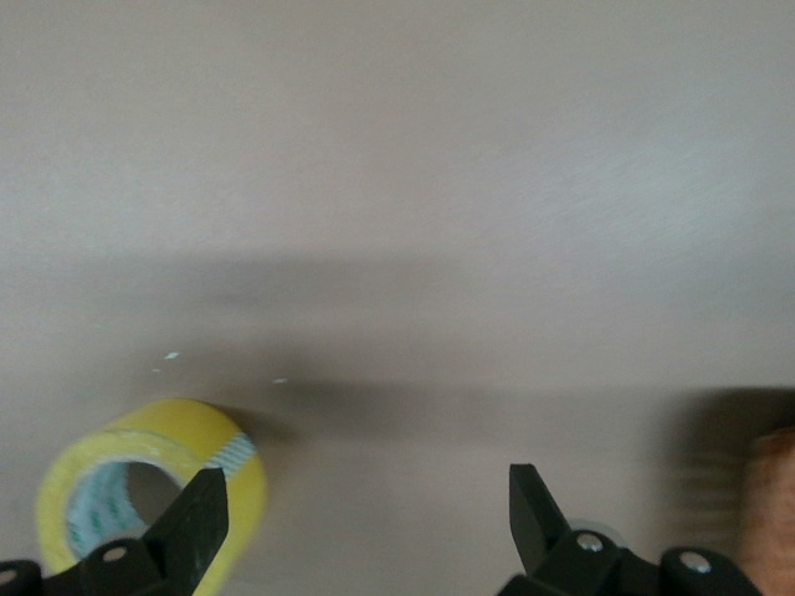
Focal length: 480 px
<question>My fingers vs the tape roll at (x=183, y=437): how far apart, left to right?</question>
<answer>Left by 92 mm.</answer>
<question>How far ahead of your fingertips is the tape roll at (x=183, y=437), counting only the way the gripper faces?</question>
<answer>62 mm.</answer>
